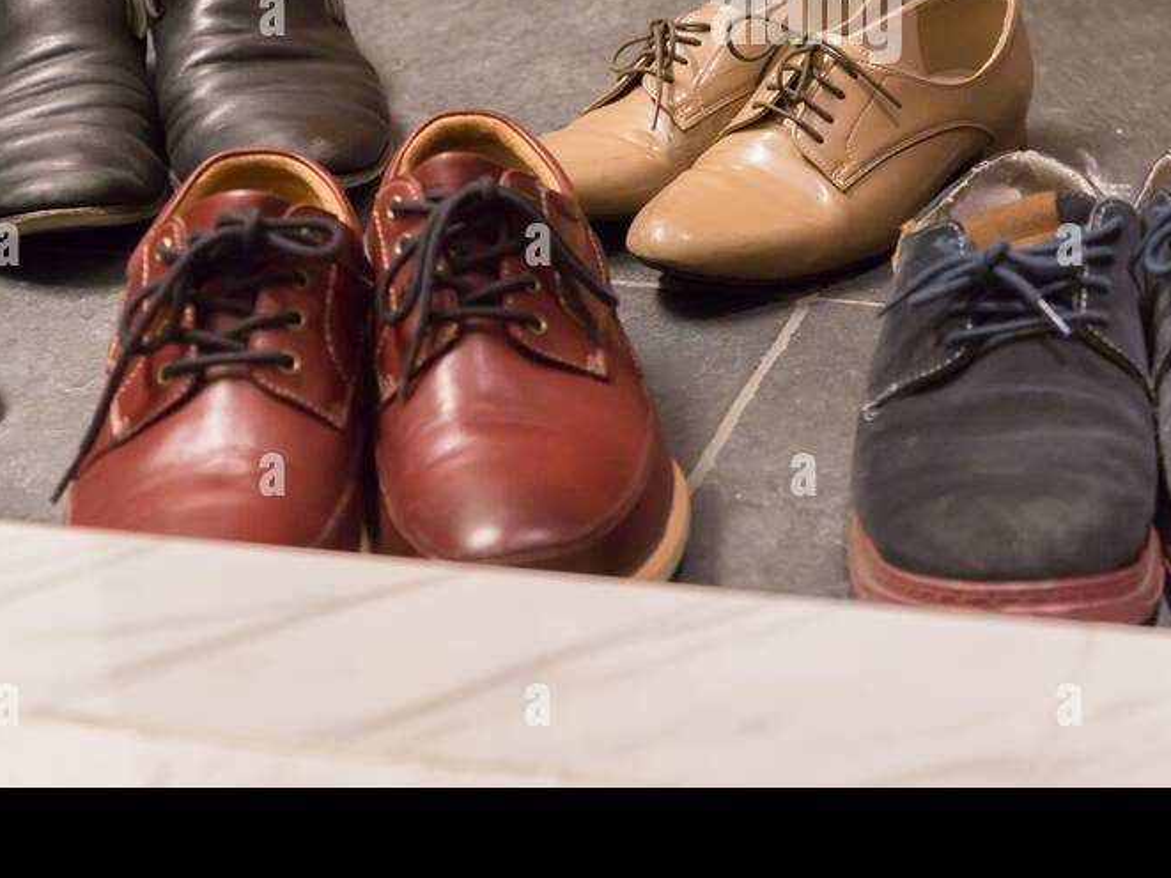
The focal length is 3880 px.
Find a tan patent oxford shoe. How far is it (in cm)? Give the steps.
Position in the image: (845, 140)
Edge pixels: (652, 264), (1021, 25)
Size in the image = sqrt((1021 - 652)^2 + (264 - 25)^2) = 440 px
True size: about 18.5 cm
Depth = focal length * true size / size in the image = 3880 * 18.5 / 440 = 163.1 cm
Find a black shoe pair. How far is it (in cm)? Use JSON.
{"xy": [1143, 393], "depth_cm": 143.1}
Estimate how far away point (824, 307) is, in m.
1.625
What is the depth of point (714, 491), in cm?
148.8
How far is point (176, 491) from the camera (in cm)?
139.1
